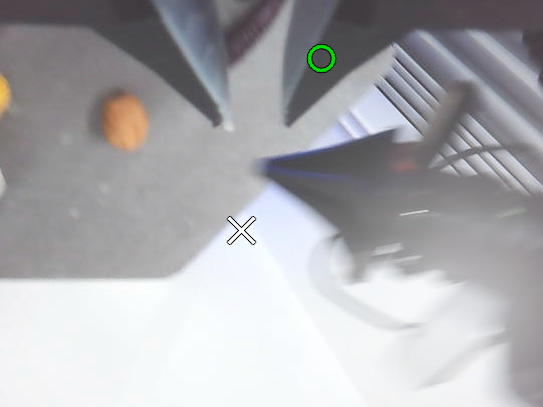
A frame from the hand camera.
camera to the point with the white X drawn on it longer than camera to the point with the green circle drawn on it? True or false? True.
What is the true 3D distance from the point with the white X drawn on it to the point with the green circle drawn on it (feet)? 5.2 ft.
